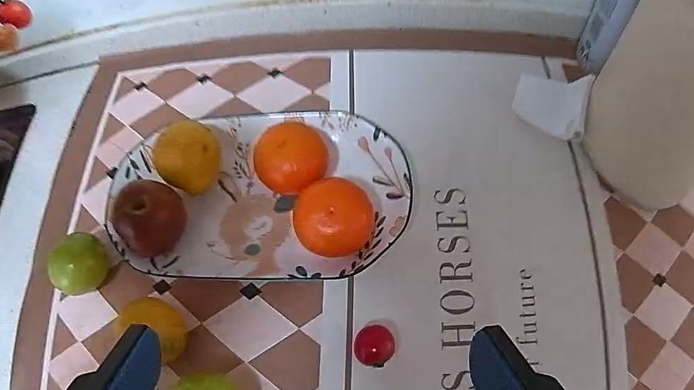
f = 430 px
1. Judging by the image, how wide do you think the orange at pixel x=334, y=212 is? In centimeters, please. Digits only.
6.2
